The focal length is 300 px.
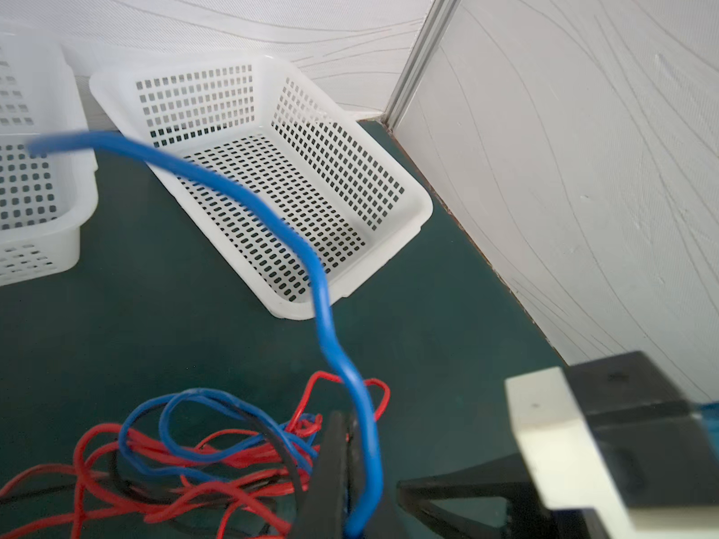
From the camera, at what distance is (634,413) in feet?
0.299

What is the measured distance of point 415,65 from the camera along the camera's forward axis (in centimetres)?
60.2

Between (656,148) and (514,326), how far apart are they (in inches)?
10.88

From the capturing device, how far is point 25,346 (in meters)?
0.251

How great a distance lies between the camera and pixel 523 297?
58.2 cm

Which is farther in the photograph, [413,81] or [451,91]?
[413,81]

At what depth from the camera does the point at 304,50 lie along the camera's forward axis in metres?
0.473

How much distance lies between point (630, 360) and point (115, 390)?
1.157 ft

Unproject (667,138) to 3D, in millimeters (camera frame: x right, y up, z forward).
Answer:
(375, 150, 385)

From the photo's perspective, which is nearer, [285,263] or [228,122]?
[285,263]

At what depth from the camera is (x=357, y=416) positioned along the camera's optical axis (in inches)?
3.08

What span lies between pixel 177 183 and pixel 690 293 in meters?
0.615

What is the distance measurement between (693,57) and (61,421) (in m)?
0.715

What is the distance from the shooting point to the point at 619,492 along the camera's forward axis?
0.095m

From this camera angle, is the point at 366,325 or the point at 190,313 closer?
the point at 190,313

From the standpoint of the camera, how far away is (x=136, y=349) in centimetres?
28.2

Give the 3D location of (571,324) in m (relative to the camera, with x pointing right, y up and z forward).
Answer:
(0.353, -0.085, 0.530)
